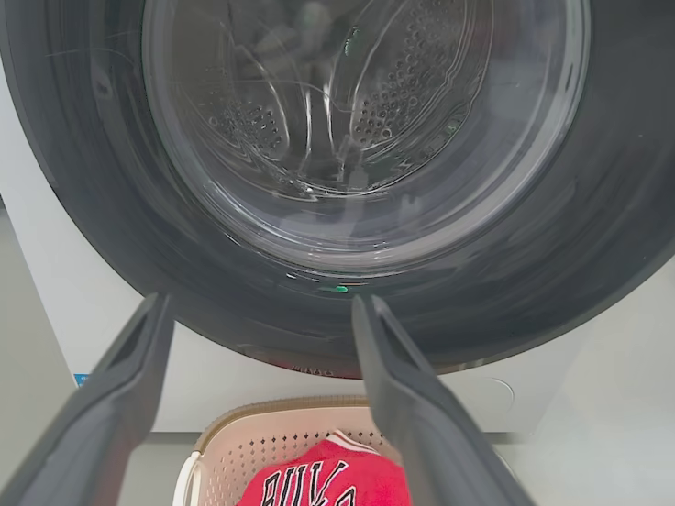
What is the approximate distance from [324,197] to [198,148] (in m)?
0.12

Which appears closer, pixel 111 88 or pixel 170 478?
pixel 111 88

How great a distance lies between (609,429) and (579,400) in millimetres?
51

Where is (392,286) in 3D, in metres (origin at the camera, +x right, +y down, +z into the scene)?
(0.046, 0.029, 0.395)

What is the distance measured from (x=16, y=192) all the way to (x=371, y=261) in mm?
317

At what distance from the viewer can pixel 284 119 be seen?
0.39 metres

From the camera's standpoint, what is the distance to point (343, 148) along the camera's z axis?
40.4cm

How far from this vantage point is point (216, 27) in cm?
32.2

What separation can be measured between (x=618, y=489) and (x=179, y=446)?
0.54m

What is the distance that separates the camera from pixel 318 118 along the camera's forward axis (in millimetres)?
388

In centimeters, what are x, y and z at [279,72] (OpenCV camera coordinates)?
(-4.7, -14.8, 36.2)

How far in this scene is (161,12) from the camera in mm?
292

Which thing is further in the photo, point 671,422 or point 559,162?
point 671,422

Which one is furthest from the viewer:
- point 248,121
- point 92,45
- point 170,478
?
point 170,478

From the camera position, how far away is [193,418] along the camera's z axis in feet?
1.76

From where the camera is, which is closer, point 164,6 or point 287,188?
point 164,6

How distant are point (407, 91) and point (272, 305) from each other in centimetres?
21.5

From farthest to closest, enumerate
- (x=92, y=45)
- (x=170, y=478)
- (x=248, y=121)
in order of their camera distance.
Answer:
(x=170, y=478) → (x=248, y=121) → (x=92, y=45)

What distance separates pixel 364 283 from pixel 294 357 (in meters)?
0.09

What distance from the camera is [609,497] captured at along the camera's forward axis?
57.6cm

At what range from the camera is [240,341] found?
0.39m

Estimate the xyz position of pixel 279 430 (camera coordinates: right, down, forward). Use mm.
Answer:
(-61, 187, 475)

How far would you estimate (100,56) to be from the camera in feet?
0.93
